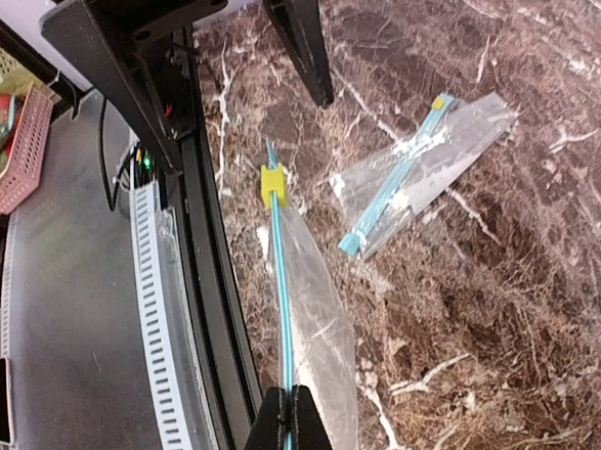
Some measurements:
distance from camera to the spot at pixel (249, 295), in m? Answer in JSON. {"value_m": 0.329}
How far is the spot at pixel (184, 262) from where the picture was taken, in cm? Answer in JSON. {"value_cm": 36.5}
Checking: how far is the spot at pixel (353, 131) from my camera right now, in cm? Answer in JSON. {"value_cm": 36.0}
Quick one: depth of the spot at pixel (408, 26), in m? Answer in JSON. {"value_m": 0.394}
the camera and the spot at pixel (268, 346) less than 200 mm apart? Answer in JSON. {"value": false}
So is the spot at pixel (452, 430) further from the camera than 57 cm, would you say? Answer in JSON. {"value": false}
